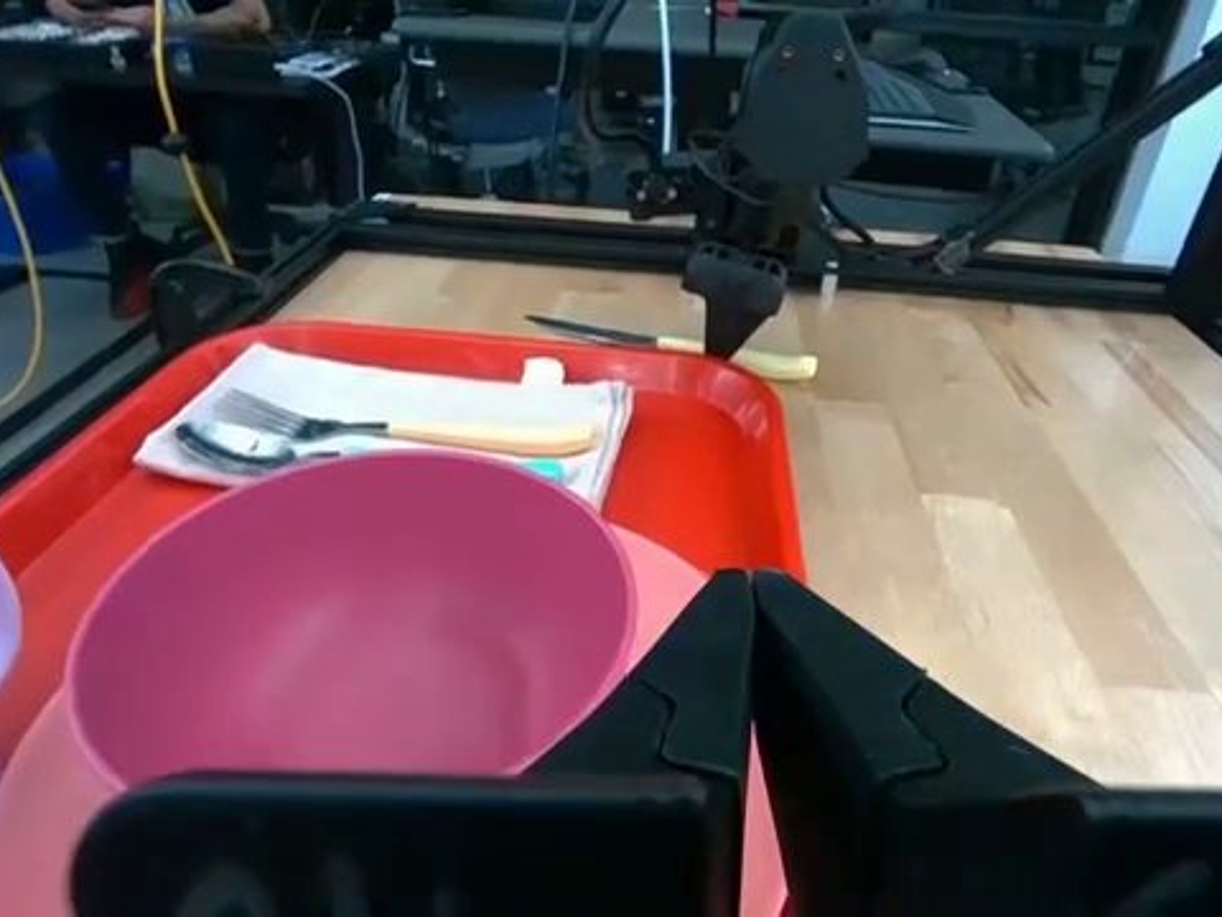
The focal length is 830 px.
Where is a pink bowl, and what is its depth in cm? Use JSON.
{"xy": [367, 622], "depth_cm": 29.3}
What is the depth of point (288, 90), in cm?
176.0
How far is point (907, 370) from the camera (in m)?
0.580
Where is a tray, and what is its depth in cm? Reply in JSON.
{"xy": [701, 495], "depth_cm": 43.5}
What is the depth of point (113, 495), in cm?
40.5
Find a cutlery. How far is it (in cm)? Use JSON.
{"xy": [553, 441], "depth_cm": 44.5}
